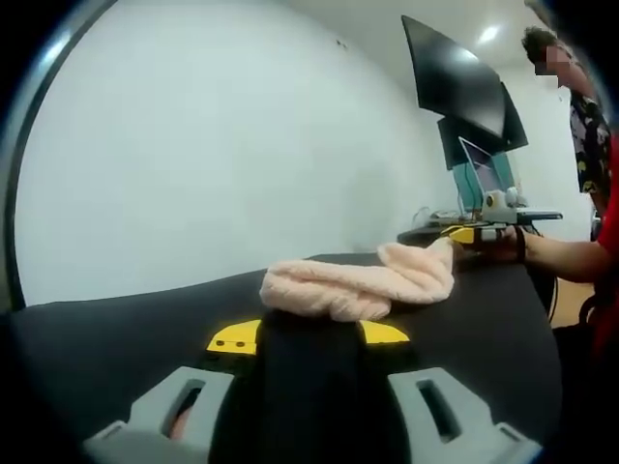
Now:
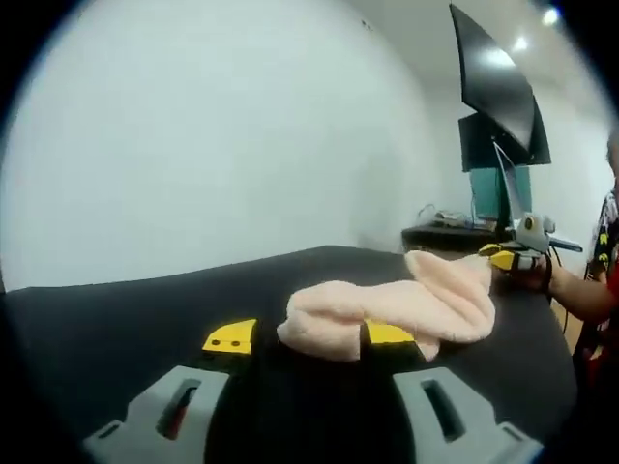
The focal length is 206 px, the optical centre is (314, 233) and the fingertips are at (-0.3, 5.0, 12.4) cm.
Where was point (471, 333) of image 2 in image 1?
[422, 295]
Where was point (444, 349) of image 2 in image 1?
[399, 307]
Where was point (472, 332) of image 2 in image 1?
[424, 294]
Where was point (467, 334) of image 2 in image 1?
[418, 296]
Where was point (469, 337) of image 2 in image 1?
[419, 298]
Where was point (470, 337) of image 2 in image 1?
[420, 298]
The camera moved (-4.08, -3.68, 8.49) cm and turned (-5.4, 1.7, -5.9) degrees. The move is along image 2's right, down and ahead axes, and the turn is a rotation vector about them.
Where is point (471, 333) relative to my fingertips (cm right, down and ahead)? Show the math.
Same point in image 1: (422, 295)
Lens distortion: too large to triangulate
Estimated depth: about 14.2 cm
Right of the camera: about 15.7 cm
Down from the camera: about 10.1 cm
From the fingertips = (right, down, depth) - fingertips = (15.7, 10.1, 14.2) - (-0.3, 5.0, 12.4) = (16.0, 5.1, 1.8) cm
Between the fingers? no
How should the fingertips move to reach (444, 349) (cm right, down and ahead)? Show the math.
Same point in image 1: (399, 307)
Lens distortion: too large to triangulate
Estimated depth: about 15.0 cm
Right of the camera: about 12.9 cm
Down from the camera: about 11.6 cm
From the fingertips = (right, down, depth) - fingertips = (12.9, 11.6, 15.0) - (-0.3, 5.0, 12.4) = (13.2, 6.6, 2.6) cm
Between the fingers? no
